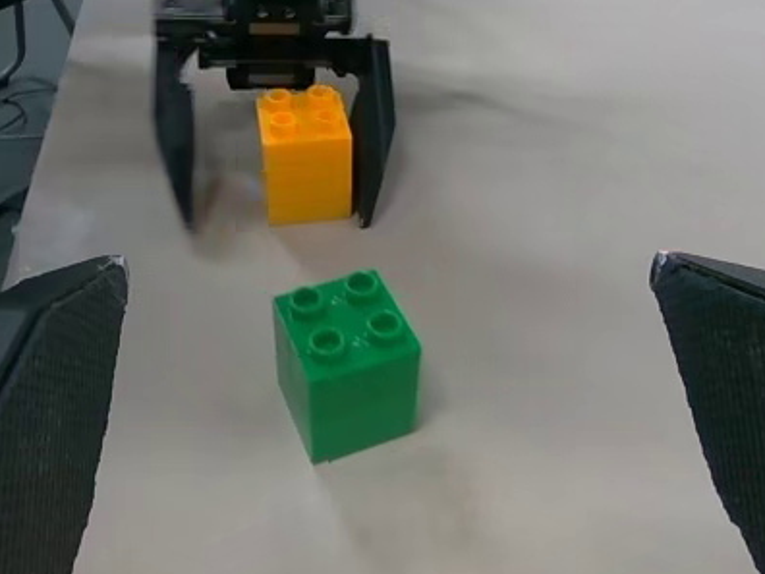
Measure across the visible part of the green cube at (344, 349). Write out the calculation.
True span ≈ 4.5 cm
Edges: (322, 282), (376, 445)
Apparent span = √((376 - 322)² + (445 - 282)²) = 172 px
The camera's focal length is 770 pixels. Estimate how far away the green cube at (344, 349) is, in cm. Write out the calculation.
Depth = focal length × true span / apparent span = 770 × 4.5 / 172 = 20.1 cm
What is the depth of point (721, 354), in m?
0.086
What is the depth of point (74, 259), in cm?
26.1
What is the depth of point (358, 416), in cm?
19.3
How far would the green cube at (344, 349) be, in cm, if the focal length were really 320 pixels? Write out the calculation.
Depth = focal length × true span / apparent span = 320 × 4.5 / 172 = 8.4 cm
